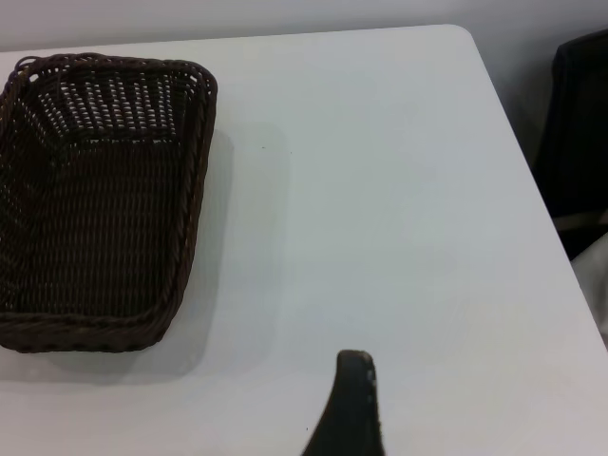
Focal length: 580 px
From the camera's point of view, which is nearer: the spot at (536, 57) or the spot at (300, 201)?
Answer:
spot at (300, 201)
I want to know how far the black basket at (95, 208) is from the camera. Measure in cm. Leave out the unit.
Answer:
53.5
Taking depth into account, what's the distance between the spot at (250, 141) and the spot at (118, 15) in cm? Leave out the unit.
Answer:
23.7
